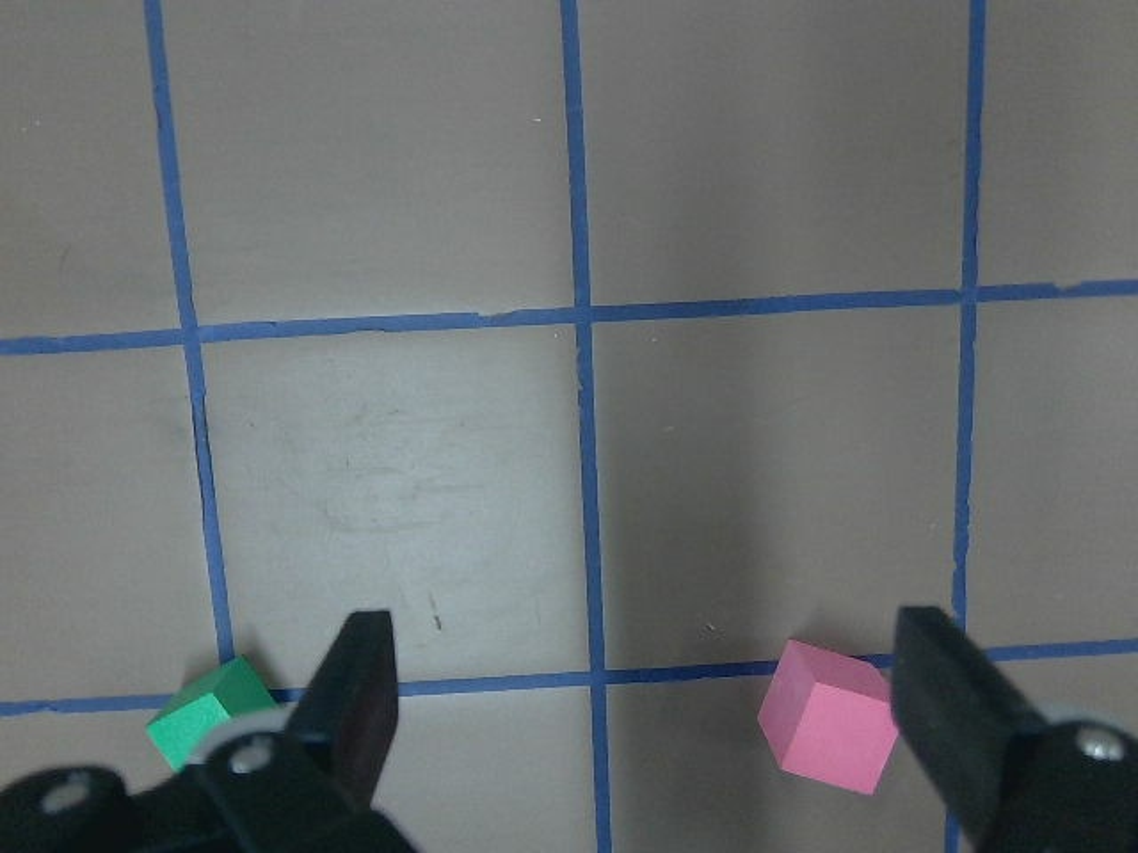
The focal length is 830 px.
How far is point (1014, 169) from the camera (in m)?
0.502
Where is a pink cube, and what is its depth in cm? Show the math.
Pixel: (824, 715)
Opposite edges: (811, 777), (849, 658)
Apparent size = √((849 − 811)² + (777 − 658)²) = 125 px
Actual size ≈ 7.8 cm
Depth = focal length × actual size ÷ apparent size = 830 × 7.8 ÷ 125 = 51.8 cm
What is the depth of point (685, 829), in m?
0.564
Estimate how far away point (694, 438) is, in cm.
52.2
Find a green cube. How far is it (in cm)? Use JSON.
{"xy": [232, 692], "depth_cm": 50.4}
